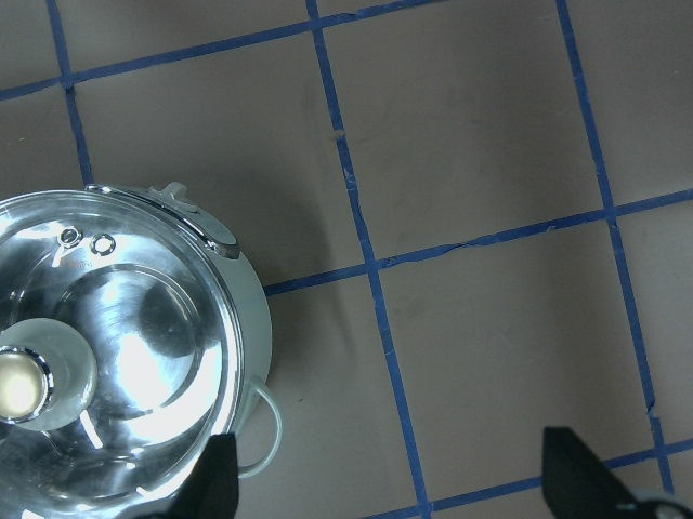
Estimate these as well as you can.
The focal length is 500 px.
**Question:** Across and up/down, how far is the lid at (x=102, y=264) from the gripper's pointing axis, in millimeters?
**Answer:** left 208, up 27

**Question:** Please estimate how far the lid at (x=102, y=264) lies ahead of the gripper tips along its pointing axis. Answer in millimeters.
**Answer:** 243

